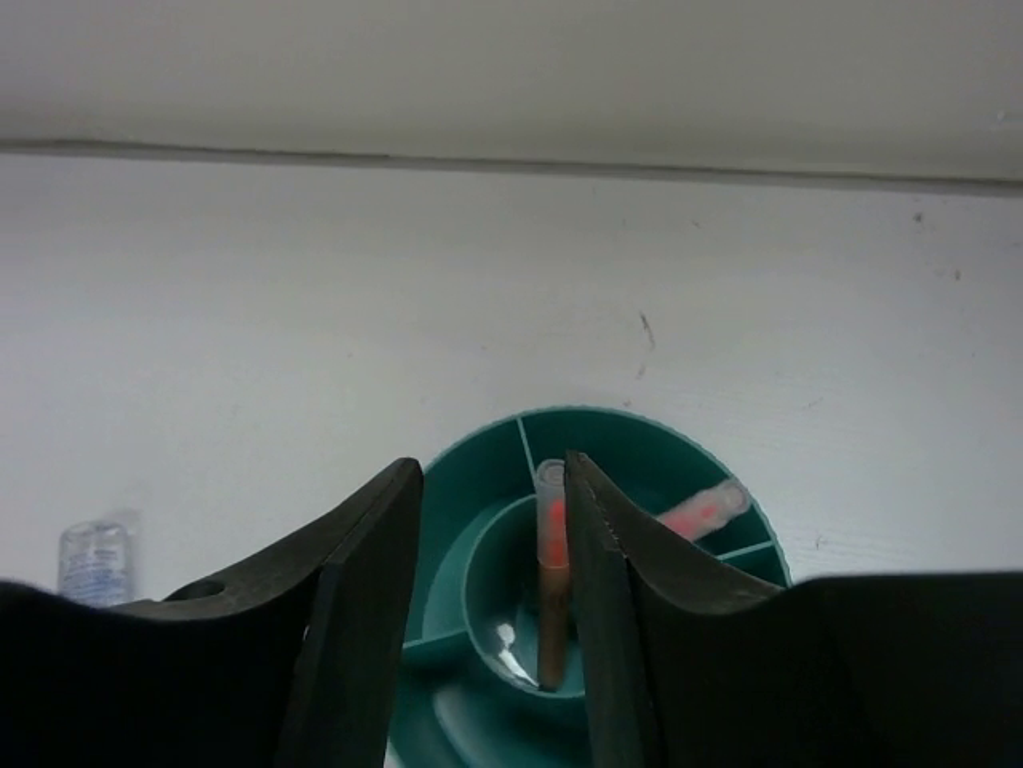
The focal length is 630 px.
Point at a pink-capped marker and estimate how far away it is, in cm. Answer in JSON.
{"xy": [705, 512], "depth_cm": 22.1}
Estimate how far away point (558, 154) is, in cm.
46.6
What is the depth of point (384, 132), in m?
0.491
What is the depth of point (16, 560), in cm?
36.7
